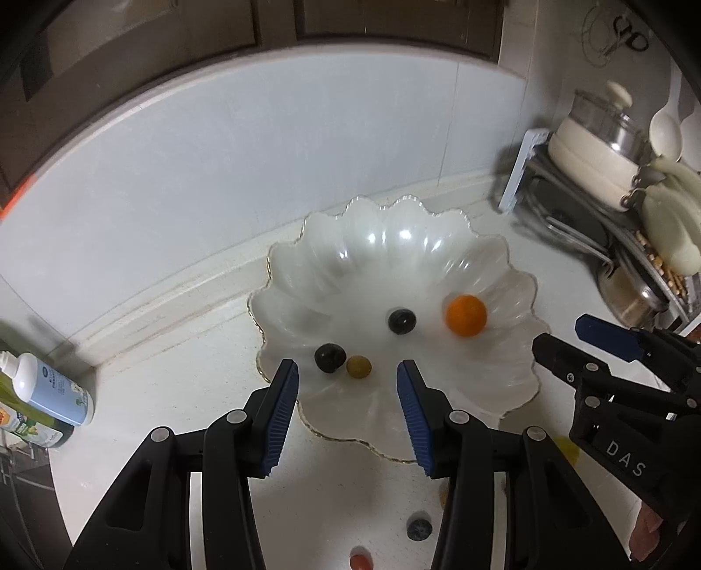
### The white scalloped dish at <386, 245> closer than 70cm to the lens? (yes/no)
yes

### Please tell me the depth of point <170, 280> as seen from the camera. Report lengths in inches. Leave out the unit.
10.4

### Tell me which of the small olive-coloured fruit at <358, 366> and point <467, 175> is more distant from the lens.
point <467, 175>

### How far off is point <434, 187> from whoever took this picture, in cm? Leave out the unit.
36.6

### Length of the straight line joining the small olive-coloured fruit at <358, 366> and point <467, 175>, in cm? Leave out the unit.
35.4

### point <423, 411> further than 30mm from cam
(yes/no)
yes

